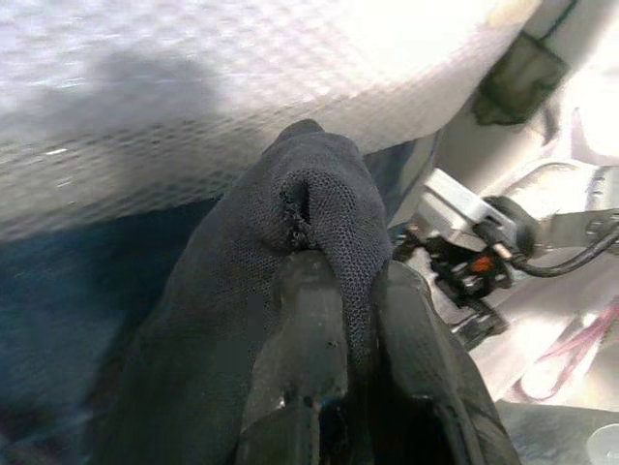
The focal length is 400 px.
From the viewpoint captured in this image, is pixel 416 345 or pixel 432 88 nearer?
pixel 416 345

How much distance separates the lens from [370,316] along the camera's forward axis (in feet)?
0.24

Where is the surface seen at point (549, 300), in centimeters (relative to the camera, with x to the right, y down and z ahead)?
(24.1, 6.9, 39.4)

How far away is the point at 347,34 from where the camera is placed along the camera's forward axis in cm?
18.8

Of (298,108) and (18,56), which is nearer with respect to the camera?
(18,56)

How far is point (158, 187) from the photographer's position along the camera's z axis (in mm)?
195

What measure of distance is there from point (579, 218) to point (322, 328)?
10.30 inches

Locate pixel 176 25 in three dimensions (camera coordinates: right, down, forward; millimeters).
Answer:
(-48, -73, 138)

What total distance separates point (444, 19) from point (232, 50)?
136 millimetres

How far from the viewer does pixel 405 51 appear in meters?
0.22

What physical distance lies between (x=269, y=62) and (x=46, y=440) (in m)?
0.30

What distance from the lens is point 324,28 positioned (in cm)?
17.7

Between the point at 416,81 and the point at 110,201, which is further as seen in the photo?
the point at 416,81

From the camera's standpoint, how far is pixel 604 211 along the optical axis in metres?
0.25

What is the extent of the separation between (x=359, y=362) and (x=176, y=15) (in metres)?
0.13

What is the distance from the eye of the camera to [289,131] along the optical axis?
0.418ft

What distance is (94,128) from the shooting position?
0.499 feet
